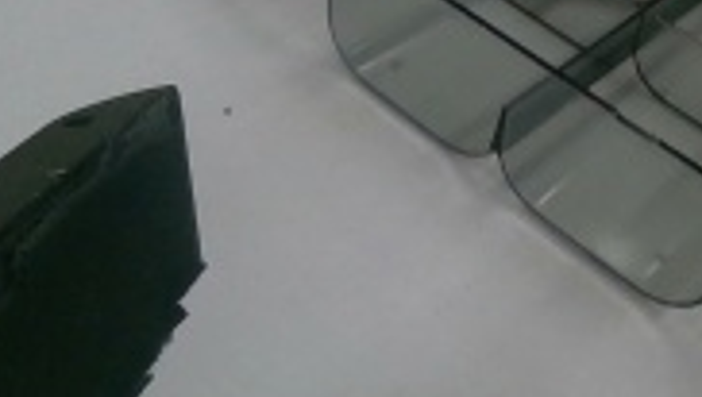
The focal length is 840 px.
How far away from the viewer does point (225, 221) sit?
0.20 metres

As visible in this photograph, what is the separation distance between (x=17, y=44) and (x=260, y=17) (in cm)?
6.2

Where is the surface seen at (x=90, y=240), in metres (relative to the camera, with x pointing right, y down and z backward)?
(-0.022, 0.003, -0.079)

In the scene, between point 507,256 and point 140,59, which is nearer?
point 507,256

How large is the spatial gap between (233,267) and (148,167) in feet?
0.35

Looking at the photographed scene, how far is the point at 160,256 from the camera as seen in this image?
0.09 m

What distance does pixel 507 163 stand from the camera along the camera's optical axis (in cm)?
19.9

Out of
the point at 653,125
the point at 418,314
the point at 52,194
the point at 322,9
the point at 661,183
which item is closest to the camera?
the point at 52,194

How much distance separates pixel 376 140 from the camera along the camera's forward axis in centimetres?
21.8

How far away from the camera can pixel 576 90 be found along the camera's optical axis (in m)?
0.17

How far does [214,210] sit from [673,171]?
0.339 feet

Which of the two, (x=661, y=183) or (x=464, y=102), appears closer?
(x=661, y=183)

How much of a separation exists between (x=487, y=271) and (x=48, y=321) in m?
0.13

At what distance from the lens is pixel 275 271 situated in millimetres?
192

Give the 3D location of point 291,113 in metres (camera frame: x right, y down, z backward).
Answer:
(-0.015, -0.022, -0.222)

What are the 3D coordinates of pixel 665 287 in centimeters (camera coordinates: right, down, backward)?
(7.0, 2.0, -18.2)

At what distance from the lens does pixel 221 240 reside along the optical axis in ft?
0.65

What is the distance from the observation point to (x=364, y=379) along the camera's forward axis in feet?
0.58

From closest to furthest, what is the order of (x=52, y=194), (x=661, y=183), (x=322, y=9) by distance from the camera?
(x=52, y=194) → (x=661, y=183) → (x=322, y=9)

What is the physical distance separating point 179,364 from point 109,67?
0.292 feet

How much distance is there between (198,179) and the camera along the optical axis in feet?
0.68

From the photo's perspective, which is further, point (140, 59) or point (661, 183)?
point (140, 59)
